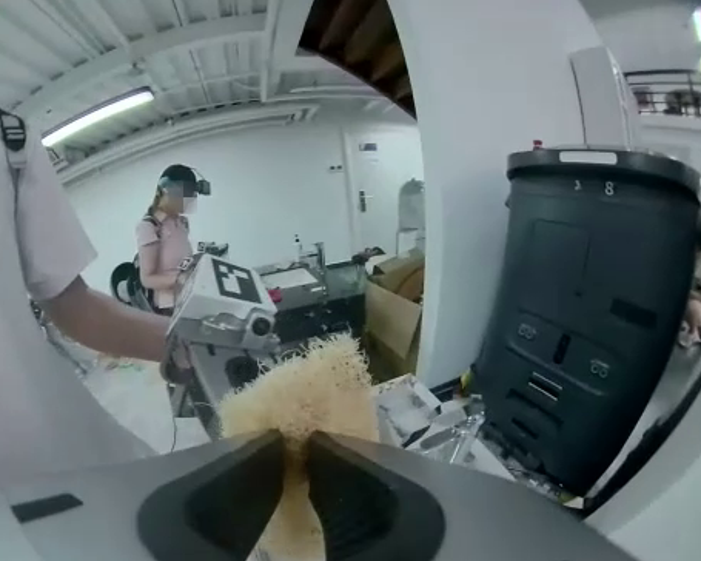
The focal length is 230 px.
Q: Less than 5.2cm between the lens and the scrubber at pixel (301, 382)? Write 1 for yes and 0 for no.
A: 0
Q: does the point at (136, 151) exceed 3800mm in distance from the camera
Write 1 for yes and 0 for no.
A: 0
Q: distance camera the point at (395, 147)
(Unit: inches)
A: 136.9in.
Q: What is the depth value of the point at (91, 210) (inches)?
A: Roughly 76.0in.
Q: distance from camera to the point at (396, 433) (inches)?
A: The point at (396, 433) sits about 16.2in away.
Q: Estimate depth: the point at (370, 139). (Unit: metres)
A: Estimated at 3.335m.
